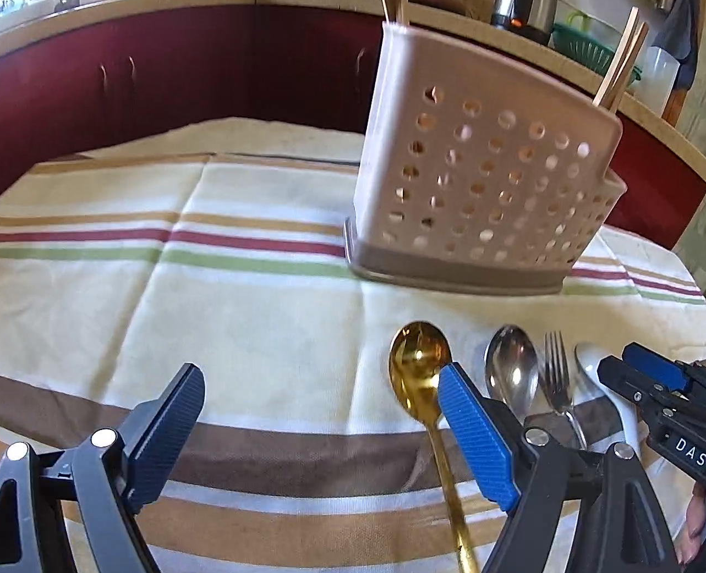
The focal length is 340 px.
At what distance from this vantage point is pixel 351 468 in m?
0.136

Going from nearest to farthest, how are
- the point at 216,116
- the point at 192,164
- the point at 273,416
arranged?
the point at 273,416, the point at 192,164, the point at 216,116

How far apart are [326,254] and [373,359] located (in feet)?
0.269

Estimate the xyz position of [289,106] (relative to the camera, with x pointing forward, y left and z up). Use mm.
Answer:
(766, 153, 459)

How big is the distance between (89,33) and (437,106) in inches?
24.70

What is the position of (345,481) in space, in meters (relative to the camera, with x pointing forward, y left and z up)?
(0.131, 0.002, -0.085)

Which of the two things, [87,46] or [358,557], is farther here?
[87,46]

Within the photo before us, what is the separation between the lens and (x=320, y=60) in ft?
2.132

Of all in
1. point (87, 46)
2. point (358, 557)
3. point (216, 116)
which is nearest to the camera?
point (358, 557)

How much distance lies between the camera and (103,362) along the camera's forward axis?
138mm

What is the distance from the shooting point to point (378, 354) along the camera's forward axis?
0.180 m

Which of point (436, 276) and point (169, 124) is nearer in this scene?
point (436, 276)

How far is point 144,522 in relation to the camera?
9.6cm

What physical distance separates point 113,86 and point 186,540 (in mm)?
703

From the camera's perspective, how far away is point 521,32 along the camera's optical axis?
0.515 m

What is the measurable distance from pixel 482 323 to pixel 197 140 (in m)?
0.356

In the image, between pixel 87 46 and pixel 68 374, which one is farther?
pixel 87 46

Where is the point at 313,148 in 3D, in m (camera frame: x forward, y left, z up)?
(0.361, 0.043, 0.157)

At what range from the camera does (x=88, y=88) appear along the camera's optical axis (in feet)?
1.277

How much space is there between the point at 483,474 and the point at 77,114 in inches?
28.15

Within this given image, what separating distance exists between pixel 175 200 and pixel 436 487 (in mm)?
261

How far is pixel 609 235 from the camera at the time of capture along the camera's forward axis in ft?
1.177

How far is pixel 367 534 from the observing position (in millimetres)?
116
